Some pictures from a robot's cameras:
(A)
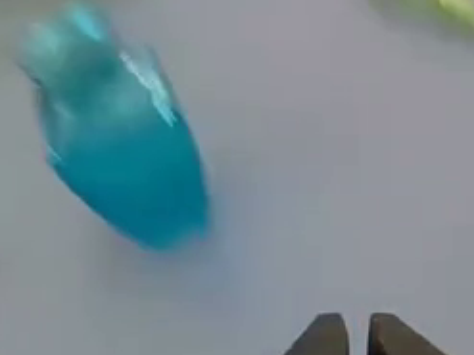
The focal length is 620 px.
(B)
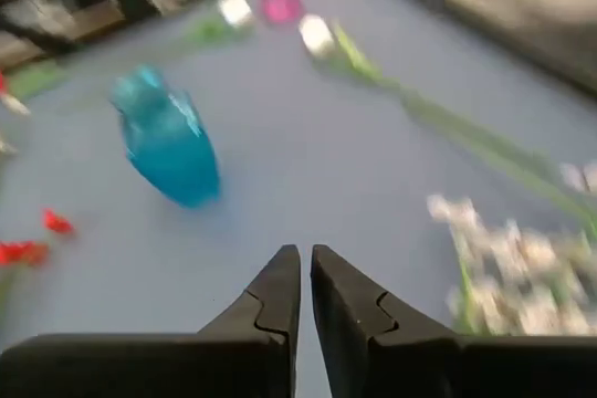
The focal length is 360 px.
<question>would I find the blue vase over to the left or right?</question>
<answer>Left.</answer>
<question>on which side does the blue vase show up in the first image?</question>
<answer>Left.</answer>
